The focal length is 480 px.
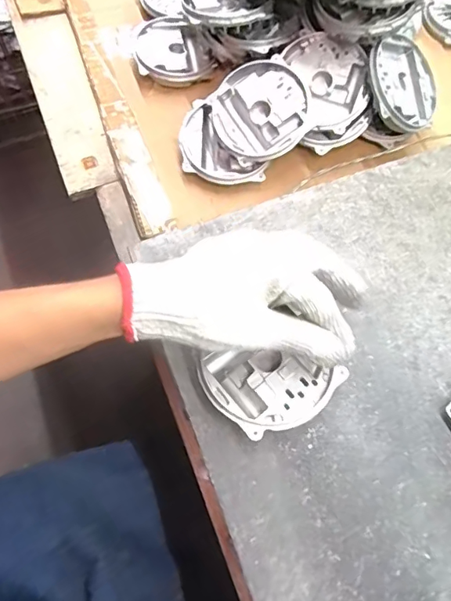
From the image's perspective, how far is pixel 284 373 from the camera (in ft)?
1.23

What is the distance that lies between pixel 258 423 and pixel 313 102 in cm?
37.0

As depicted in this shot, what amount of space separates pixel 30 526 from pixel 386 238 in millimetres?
418

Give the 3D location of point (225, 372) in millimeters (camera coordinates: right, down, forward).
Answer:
(0, 59, 388)

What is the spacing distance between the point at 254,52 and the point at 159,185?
19.8cm

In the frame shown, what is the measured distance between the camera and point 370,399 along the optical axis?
15.30 inches

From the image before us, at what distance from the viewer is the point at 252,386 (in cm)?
36.9

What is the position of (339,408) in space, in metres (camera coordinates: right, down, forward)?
(0.092, 0.088, 0.385)

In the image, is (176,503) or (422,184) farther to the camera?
(176,503)

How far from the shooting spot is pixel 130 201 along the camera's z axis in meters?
0.54

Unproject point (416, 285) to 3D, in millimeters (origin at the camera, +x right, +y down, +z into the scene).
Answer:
(174, -14, 434)

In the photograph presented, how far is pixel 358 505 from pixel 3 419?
1026mm

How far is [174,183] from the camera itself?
0.55 meters

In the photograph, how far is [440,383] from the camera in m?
0.40

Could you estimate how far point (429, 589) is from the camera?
0.34m

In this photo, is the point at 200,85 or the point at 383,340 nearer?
the point at 383,340

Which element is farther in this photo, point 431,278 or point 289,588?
point 431,278

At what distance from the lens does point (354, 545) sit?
0.34 m

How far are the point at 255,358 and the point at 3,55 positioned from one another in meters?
1.25

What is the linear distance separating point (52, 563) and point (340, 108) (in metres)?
0.55

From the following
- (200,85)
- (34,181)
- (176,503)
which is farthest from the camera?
(34,181)

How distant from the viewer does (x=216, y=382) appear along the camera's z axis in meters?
0.38

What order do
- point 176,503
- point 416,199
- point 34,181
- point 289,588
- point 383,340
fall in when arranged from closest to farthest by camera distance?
1. point 289,588
2. point 383,340
3. point 416,199
4. point 176,503
5. point 34,181
